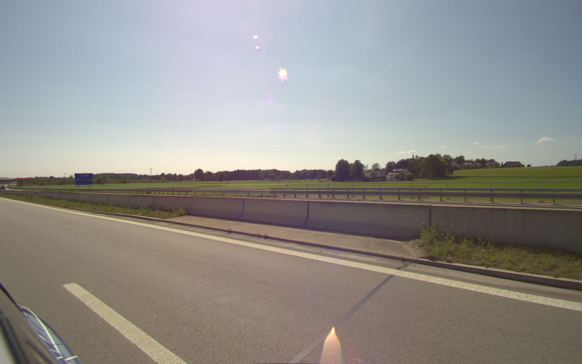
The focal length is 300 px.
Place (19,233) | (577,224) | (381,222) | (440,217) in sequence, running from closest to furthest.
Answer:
(577,224), (440,217), (381,222), (19,233)

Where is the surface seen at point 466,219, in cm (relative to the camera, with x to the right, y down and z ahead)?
(380, 79, 639)

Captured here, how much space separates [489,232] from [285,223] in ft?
17.6

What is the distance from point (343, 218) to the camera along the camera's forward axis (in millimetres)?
8357

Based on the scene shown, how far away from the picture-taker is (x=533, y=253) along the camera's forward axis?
5.21 metres

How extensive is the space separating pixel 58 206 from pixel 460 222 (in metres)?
27.8

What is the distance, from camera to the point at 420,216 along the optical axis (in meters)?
7.01

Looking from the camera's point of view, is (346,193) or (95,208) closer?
(95,208)

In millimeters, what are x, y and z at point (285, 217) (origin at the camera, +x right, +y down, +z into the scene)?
(-18, 1146, 9695)

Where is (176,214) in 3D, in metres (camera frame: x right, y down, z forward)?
(-4.84, 1.44, 13.36)

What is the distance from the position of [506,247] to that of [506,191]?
13.5m

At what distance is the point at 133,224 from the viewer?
11.9 m

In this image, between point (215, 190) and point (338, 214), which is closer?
point (338, 214)

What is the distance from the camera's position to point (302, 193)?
25880 mm

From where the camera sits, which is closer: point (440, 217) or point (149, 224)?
point (440, 217)

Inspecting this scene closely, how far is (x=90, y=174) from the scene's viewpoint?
72908mm

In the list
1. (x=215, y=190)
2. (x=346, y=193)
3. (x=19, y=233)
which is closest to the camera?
(x=19, y=233)

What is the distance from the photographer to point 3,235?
948 centimetres

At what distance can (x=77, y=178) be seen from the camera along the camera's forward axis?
71.2 m

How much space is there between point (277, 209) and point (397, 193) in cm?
1311

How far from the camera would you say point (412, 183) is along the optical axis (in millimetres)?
21038

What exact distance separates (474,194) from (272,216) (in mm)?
13585

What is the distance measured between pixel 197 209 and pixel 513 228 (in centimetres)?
1097
